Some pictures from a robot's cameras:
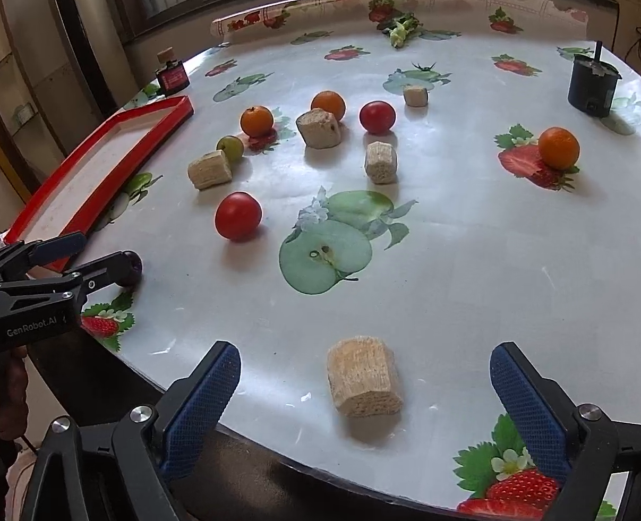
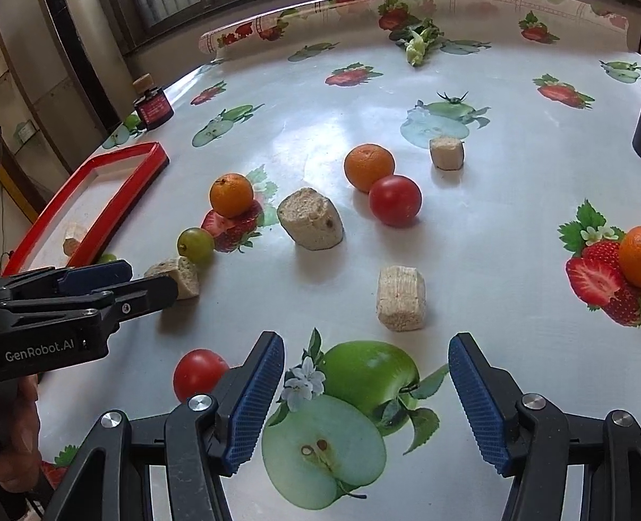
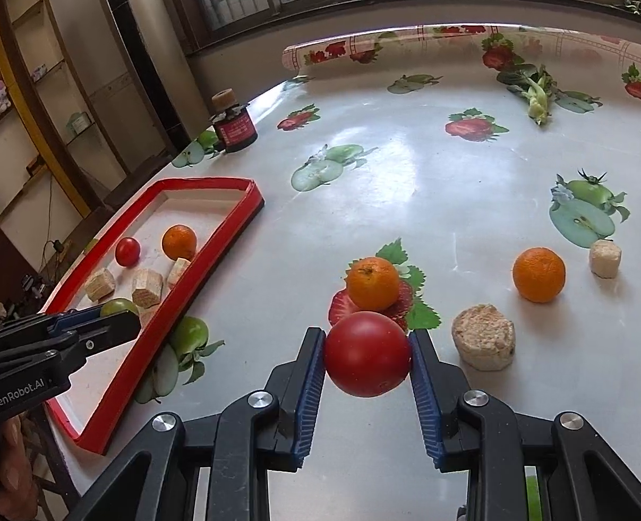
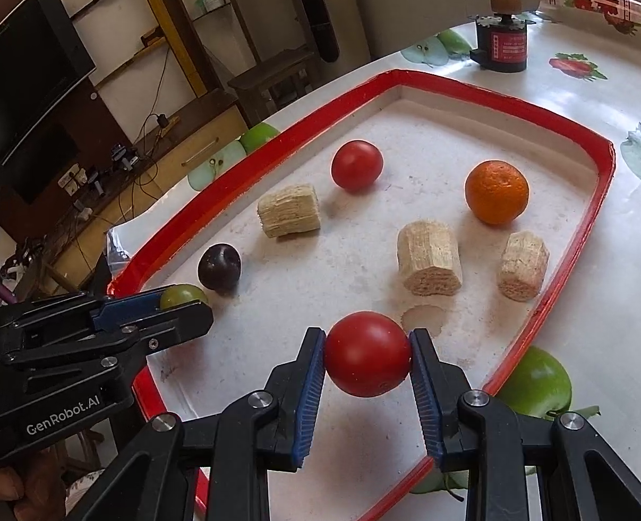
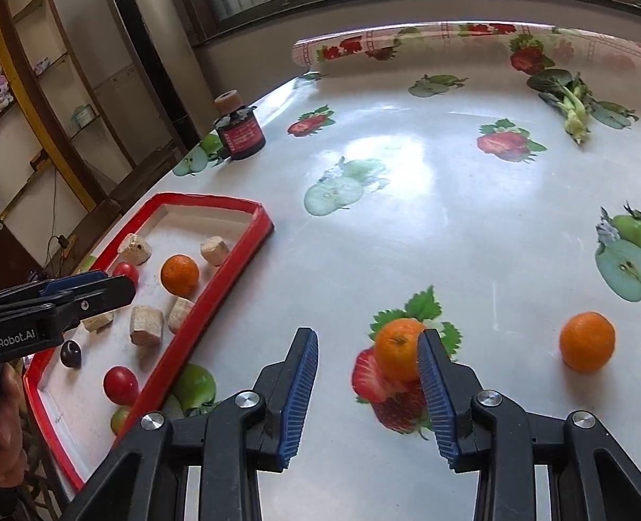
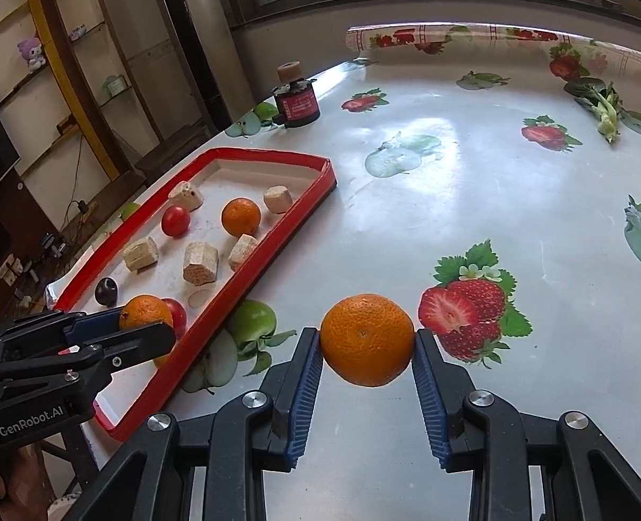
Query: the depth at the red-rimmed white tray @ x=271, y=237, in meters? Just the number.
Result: 0.255
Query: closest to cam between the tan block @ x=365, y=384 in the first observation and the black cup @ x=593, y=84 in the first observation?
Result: tan block
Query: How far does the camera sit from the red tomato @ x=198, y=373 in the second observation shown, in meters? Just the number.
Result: 0.147
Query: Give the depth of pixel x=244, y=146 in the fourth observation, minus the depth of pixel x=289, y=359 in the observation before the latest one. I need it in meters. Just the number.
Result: 0.177
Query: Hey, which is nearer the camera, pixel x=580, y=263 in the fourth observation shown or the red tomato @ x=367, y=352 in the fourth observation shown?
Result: red tomato @ x=367, y=352 in the fourth observation shown
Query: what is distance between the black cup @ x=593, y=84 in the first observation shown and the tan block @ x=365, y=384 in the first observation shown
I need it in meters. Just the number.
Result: 0.383
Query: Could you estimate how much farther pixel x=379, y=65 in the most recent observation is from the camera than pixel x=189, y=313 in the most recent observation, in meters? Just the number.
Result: 0.306
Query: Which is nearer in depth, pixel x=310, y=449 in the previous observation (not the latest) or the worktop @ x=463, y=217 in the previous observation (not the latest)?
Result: pixel x=310, y=449 in the previous observation (not the latest)
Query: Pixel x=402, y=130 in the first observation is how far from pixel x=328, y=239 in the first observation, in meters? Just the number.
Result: 0.141
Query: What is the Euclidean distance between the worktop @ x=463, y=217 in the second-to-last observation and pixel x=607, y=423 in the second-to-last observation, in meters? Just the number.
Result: 0.188
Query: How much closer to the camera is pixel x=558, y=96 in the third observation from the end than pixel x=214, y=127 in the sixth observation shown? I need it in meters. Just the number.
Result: 1.726
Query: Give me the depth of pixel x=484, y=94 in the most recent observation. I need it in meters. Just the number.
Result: 0.389
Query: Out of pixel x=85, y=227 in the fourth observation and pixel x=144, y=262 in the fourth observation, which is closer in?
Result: pixel x=144, y=262 in the fourth observation
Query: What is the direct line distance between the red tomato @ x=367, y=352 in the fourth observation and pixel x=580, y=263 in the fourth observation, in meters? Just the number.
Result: 0.134
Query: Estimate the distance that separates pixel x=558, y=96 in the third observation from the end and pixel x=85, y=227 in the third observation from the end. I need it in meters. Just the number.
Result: 1.879
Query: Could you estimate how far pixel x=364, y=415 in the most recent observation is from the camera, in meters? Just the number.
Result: 0.172
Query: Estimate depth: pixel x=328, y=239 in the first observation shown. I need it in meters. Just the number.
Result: 0.216
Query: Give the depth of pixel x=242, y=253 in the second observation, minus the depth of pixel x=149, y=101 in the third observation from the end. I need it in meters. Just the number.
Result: -1.394
